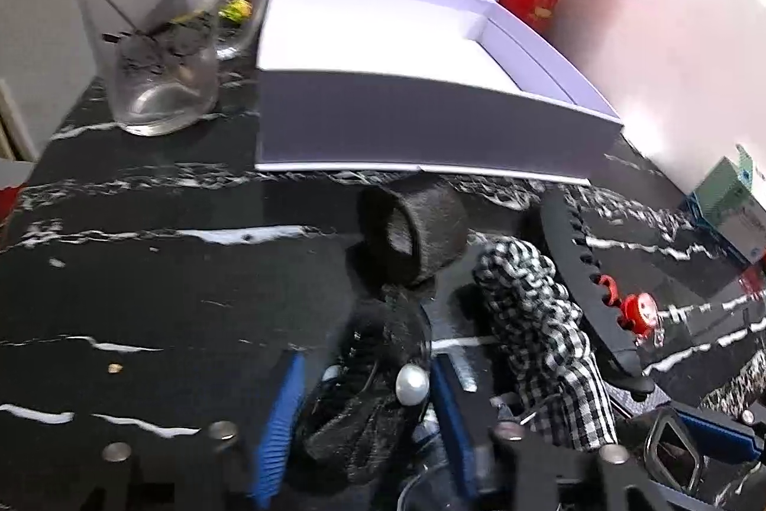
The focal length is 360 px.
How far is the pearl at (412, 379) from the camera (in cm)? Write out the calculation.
Physical size ≈ 1.2 cm
Edges: (412, 363), (412, 405)
Size in pixels = 405 - 363 = 42 px
Depth = focal length · physical size / size in pixels = 360 · 1.2 / 42 = 10.3 cm
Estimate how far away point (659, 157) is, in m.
0.27
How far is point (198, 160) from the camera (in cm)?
17.8
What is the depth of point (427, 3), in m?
0.29
